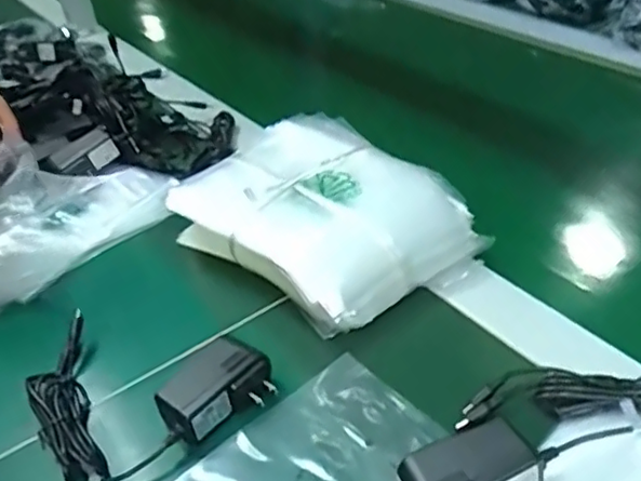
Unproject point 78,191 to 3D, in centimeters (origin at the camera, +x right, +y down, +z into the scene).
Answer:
(-23.6, -4.8, 65.9)

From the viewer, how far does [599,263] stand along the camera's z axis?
235.7 cm

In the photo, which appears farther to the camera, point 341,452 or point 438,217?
point 438,217

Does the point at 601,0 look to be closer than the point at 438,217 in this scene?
No

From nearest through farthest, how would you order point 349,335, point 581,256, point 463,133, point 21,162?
point 349,335 < point 21,162 < point 463,133 < point 581,256

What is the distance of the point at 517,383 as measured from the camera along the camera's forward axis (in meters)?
0.44

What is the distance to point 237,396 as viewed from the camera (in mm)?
449

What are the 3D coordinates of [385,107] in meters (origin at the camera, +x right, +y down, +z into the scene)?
(0.155, -0.317, 1.598)

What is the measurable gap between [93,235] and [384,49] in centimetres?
102.0

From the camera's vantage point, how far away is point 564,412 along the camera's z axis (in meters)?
0.42

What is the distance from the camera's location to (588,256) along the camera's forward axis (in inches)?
92.64

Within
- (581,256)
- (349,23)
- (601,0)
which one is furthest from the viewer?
(581,256)

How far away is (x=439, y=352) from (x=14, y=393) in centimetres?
34.6

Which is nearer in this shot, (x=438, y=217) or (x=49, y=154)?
(x=438, y=217)

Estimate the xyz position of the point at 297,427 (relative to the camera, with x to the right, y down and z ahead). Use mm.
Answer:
(-15, 121, 441)

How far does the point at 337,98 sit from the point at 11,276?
1034 millimetres

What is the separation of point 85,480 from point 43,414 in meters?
0.06

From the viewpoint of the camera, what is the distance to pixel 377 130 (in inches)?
64.48

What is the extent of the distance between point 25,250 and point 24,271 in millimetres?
21

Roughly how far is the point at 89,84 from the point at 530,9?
2.104 feet

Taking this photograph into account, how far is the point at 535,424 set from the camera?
0.43 m

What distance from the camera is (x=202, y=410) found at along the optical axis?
1.418 ft

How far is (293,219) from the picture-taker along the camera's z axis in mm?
535
